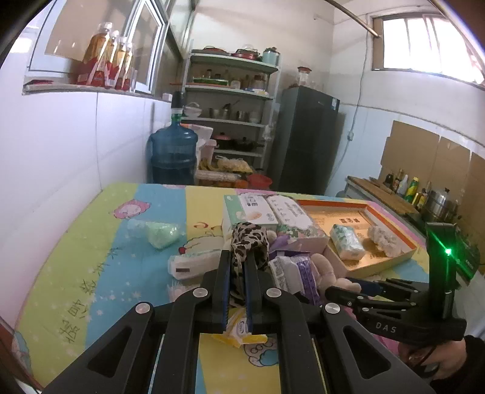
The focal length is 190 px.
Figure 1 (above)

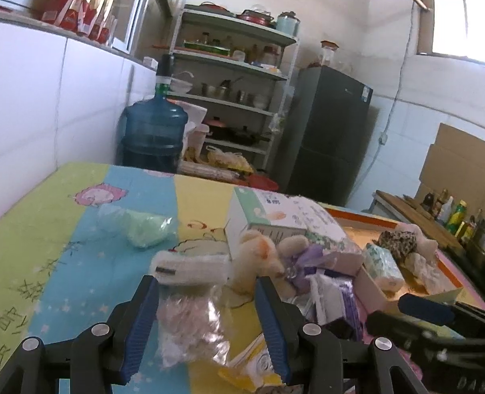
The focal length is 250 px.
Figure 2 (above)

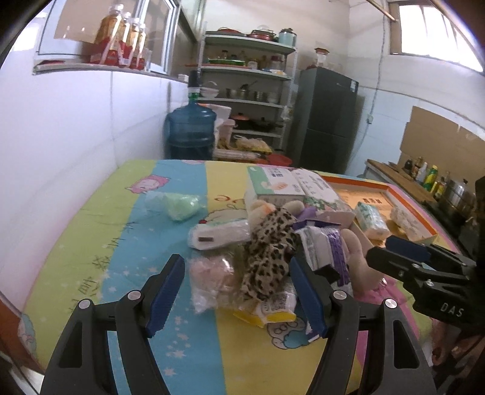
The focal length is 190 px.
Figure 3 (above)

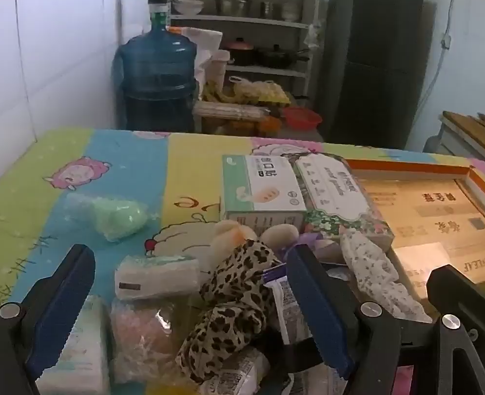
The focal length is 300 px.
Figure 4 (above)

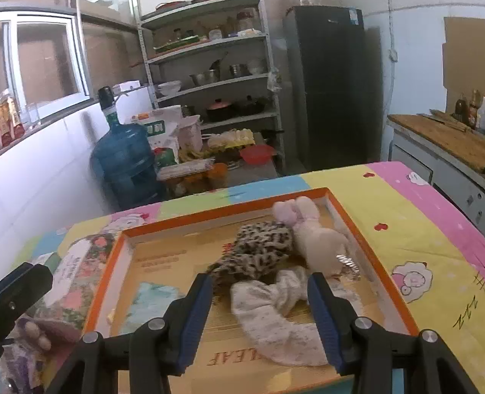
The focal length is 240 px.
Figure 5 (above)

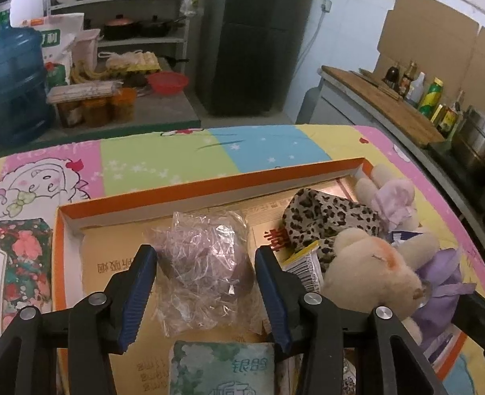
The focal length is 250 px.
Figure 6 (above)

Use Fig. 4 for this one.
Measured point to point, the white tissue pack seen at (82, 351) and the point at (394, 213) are 0.363 m apart.
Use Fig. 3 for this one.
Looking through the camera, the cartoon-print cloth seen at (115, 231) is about 0.228 m away.
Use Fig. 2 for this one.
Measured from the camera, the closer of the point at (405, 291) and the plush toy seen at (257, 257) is the plush toy seen at (257, 257).
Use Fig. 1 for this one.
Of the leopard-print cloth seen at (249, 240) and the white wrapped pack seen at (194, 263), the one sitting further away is the white wrapped pack.
